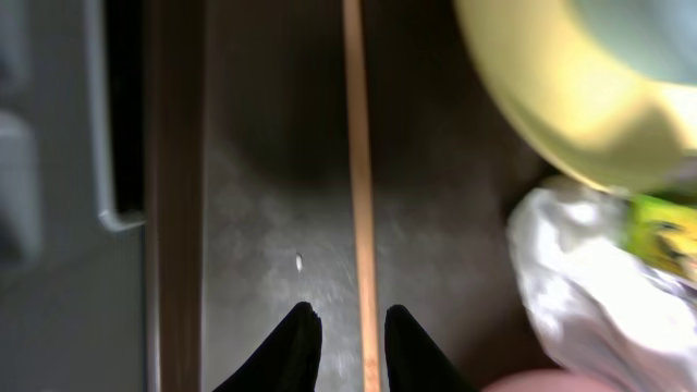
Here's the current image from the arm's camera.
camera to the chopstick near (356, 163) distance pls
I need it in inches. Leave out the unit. 5.4
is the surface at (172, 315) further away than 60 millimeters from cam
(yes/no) yes
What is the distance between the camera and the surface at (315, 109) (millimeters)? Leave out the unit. 133
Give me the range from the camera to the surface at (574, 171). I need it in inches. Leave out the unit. 5.0
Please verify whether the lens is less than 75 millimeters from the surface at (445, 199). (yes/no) no
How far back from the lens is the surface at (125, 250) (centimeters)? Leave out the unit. 13.4
